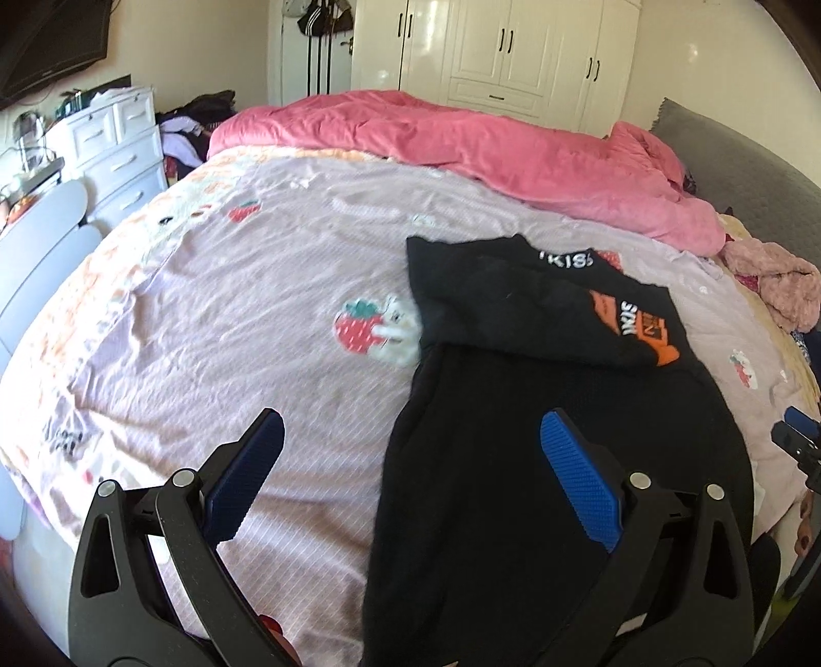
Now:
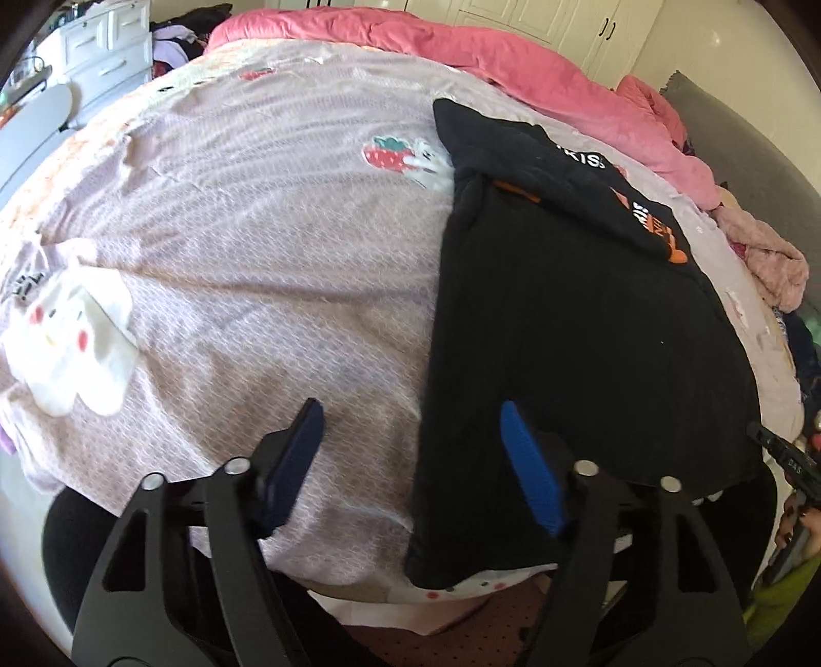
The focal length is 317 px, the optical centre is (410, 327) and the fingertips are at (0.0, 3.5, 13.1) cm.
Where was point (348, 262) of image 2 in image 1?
[313, 469]
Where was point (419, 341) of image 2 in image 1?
[367, 532]
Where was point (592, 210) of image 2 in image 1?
[565, 342]
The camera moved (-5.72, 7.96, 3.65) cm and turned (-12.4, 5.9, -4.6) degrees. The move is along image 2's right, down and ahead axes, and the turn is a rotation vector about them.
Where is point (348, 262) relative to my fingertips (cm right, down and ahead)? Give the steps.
In image 1: (313, 469)
Lens distortion: too large to triangulate
Depth ≈ 15.8 cm
Right of the camera = (x − centre x) × depth / focal length = (348 − 410) × 15.8 / 317 = -3.1 cm
Down from the camera = (y − centre y) × depth / focal length = (262 − 327) × 15.8 / 317 = -3.2 cm
From the fingertips = (right, down, depth) − fingertips = (-3.1, -3.2, 15.8) − (0.0, 3.5, 13.1) = (-3.1, -6.7, 2.7) cm
Between the fingers? no
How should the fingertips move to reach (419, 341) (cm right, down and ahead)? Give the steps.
In image 1: (367, 532)
Lens distortion: too large to triangulate
Depth ≈ 14.6 cm
Right of the camera = (x − centre x) × depth / focal length = (419 − 410) × 14.6 / 317 = 0.4 cm
Down from the camera = (y − centre y) × depth / focal length = (341 − 327) × 14.6 / 317 = 0.6 cm
From the fingertips = (right, down, depth) − fingertips = (0.4, 0.6, 14.6) − (0.0, 3.5, 13.1) = (0.4, -2.9, 1.5) cm
Between the fingers? no
